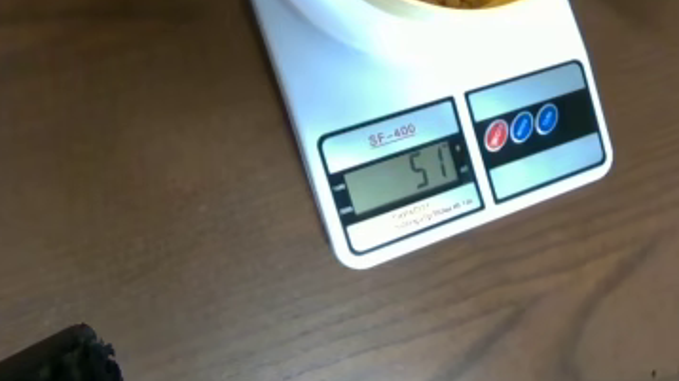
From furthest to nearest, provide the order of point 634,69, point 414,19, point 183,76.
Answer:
point 634,69 > point 183,76 > point 414,19

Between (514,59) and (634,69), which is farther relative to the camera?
(634,69)

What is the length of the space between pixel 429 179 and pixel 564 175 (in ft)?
0.23

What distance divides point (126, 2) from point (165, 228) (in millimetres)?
102

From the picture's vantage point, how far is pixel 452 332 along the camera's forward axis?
0.966 ft

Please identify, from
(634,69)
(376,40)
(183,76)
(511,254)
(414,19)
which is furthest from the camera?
(634,69)

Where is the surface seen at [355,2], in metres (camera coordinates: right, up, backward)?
(0.007, 0.076, -0.248)

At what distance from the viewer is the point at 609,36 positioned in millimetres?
325

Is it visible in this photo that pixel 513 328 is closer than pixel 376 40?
No

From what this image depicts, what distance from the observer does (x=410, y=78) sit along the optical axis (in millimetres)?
276

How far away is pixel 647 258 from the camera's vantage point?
318 millimetres

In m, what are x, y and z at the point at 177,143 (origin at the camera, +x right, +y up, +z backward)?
(-0.070, 0.021, -0.279)

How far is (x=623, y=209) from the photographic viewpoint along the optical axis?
1.040 ft

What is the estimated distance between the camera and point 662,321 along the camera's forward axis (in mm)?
316

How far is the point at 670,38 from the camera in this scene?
33.2 cm

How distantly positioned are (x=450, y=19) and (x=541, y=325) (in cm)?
16.4

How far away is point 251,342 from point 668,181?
236 millimetres

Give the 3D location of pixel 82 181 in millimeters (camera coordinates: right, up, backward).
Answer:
(-106, 5, -271)

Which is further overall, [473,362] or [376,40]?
[473,362]

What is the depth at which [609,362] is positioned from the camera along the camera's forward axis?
0.31m

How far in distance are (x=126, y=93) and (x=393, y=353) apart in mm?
167

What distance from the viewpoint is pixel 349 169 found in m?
0.27

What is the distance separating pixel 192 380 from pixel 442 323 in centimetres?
11.4
